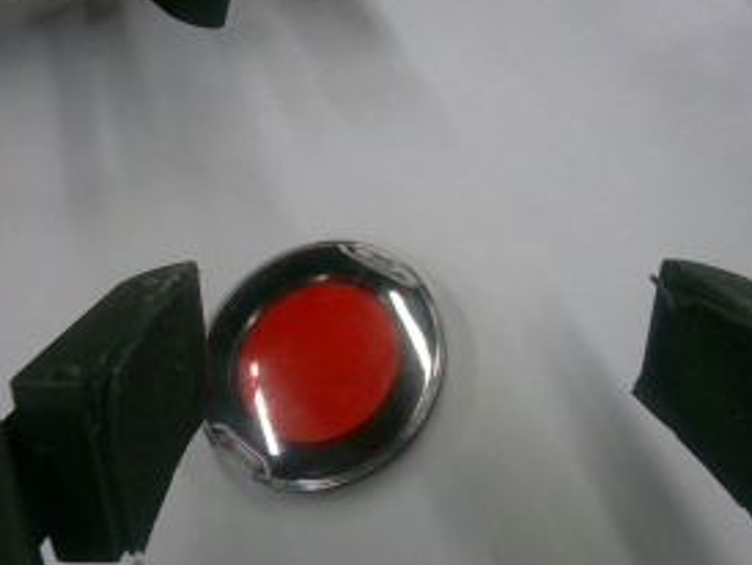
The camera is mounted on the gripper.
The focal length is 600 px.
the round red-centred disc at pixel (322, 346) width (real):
0.039 m.
